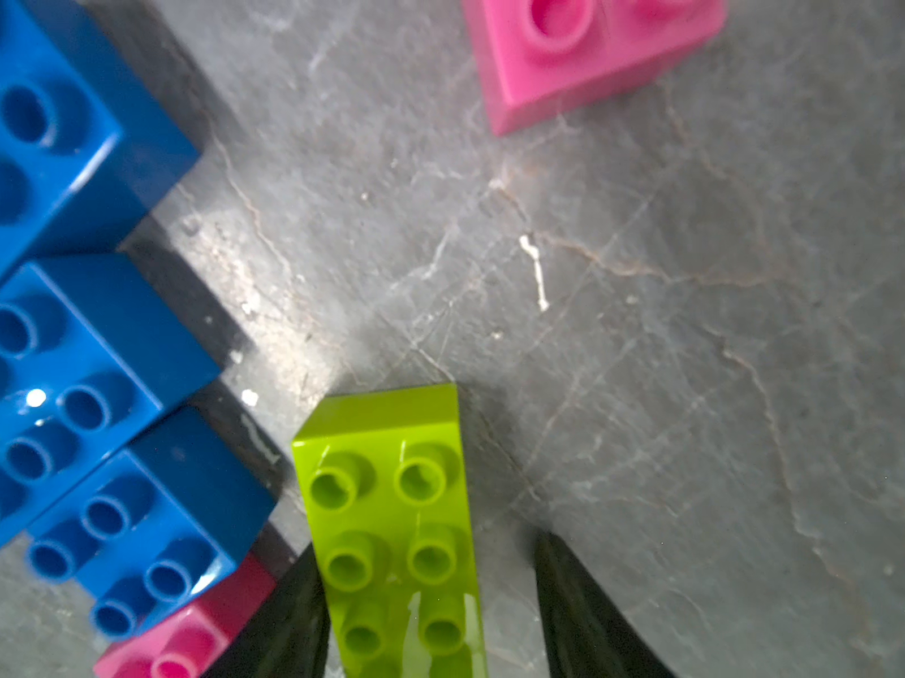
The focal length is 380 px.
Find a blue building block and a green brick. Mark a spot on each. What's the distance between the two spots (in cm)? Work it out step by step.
Blue building block: pixel (73, 361), depth ≈ 6.8 cm
Green brick: pixel (378, 460), depth ≈ 7.1 cm
Offset across the image ≈ 5.7 cm
Depth offset = 7.1 - 6.8 = 0.3 cm
Total distance = sqrt(offset across the image^2 + depth offset^2) = sqrt(5.7^2 + 0.3^2) = 5.7 cm
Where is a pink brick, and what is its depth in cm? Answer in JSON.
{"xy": [559, 52], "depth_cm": 5.2}
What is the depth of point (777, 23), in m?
0.069
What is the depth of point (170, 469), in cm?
7.7
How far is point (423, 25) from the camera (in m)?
0.070
